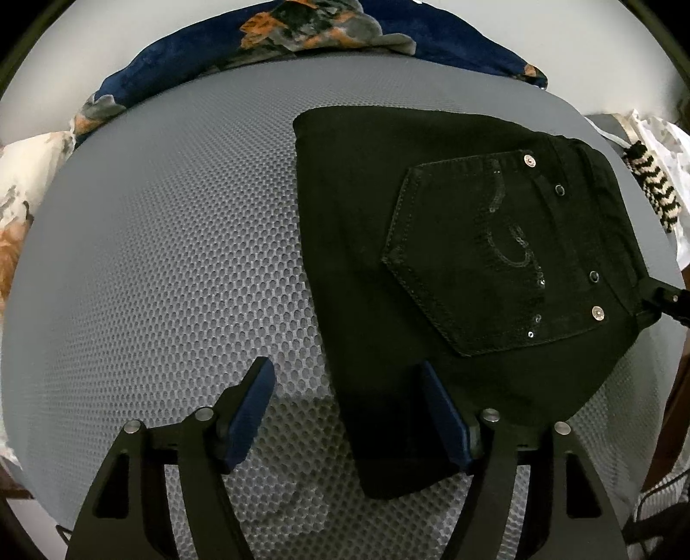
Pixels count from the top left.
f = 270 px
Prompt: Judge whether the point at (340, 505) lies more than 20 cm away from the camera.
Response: no

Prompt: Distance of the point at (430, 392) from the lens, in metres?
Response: Close to 0.096 m.

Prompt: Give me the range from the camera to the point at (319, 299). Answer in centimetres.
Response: Approximately 13.5 cm.

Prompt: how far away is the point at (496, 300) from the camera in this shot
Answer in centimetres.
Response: 12.3 cm or so.

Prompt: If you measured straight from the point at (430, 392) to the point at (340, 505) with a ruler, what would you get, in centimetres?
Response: They're about 7.2 cm apart.

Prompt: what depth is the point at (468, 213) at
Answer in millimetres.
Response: I'd say 138 mm.

